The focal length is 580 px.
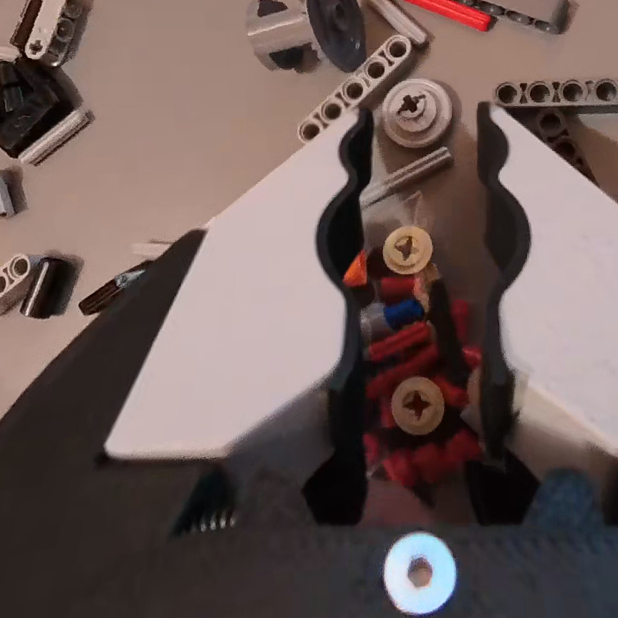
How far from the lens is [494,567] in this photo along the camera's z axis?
0.054m

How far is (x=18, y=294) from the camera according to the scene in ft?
0.622

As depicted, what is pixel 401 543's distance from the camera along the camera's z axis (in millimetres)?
57

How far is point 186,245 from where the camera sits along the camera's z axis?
9.6cm

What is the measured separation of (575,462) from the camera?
0.066m

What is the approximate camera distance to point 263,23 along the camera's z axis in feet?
0.460

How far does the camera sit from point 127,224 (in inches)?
7.13

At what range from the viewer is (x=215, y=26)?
0.551 feet
